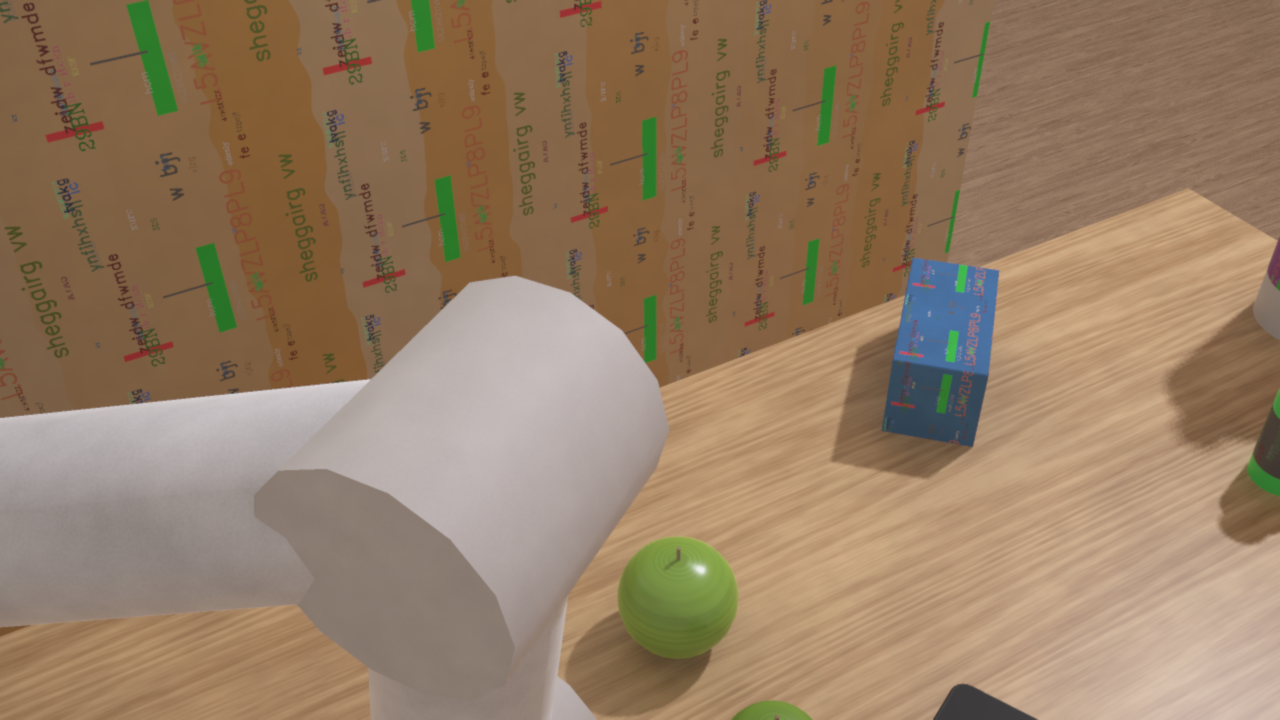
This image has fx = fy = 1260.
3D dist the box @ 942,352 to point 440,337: 56.7 centimetres.
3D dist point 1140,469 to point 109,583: 73.8 centimetres.
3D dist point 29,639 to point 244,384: 39.7 centimetres.
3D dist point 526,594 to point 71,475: 16.7 centimetres.
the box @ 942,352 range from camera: 91.8 centimetres.
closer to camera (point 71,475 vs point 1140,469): Point 71,475.
